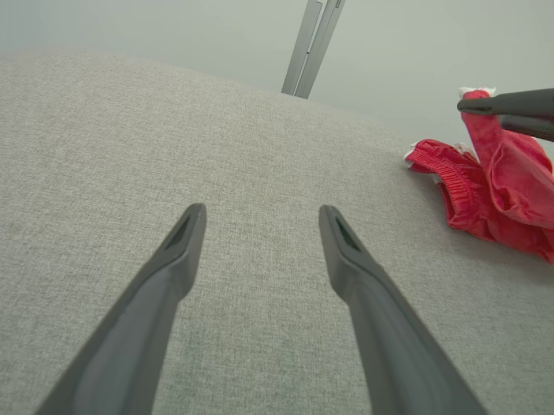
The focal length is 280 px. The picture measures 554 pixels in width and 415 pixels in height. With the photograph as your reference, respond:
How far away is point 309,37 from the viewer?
2.082ft

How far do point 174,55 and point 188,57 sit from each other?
0.118 feet

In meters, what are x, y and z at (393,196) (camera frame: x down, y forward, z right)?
(-0.011, 0.279, 0.112)

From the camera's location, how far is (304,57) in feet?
2.18

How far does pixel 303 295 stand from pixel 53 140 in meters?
0.23

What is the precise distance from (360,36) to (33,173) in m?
0.69

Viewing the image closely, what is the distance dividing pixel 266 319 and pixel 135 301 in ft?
0.37

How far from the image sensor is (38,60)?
11.83 inches

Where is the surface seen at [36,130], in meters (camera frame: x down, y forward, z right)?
(-0.064, 0.211, -0.200)

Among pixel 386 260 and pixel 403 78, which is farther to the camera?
pixel 403 78

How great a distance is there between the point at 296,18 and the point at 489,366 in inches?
26.79

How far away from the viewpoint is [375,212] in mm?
252

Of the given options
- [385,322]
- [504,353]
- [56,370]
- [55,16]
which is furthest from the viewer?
[55,16]

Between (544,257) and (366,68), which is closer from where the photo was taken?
(544,257)

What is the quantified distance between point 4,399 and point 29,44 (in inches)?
34.38

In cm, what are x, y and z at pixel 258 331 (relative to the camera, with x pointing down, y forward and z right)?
(7.0, 16.0, -1.1)

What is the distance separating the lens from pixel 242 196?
222 millimetres

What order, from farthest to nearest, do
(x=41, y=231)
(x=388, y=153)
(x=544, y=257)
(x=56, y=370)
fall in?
(x=388, y=153) → (x=544, y=257) → (x=41, y=231) → (x=56, y=370)

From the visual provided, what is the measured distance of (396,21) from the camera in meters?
0.62

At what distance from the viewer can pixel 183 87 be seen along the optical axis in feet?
1.08

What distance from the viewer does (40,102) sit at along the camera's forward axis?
9.39 inches

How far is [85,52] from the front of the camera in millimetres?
344

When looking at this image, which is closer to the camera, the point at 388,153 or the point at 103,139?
the point at 103,139
